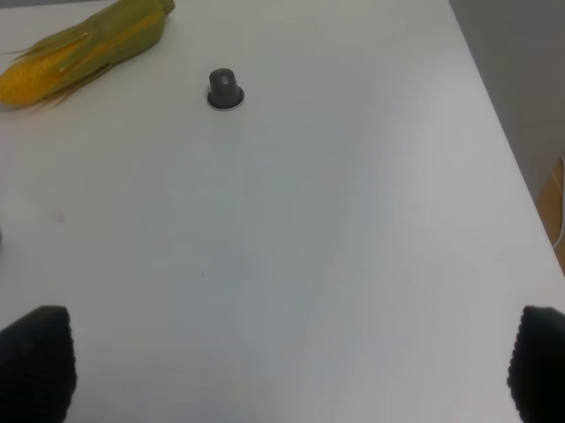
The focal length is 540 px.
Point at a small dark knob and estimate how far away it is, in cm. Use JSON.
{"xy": [226, 96], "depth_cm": 51.5}
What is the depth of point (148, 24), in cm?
55.6
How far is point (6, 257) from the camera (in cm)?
42.4
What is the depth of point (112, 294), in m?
0.40
